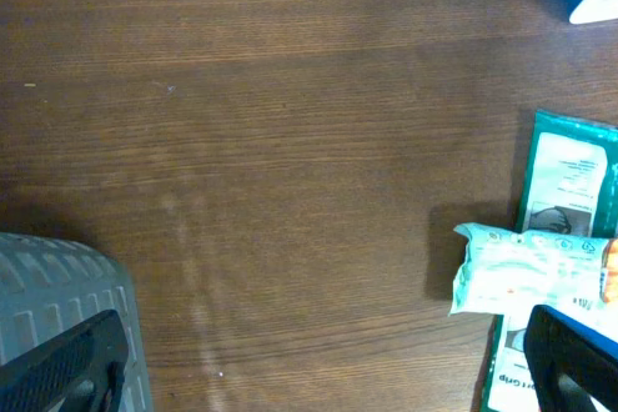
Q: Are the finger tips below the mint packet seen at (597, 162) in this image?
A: yes
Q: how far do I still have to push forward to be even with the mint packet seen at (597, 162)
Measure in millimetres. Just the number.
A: 260
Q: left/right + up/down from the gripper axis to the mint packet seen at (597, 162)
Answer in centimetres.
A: 23.8 right / 6.5 down
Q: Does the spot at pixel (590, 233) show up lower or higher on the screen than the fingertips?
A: higher
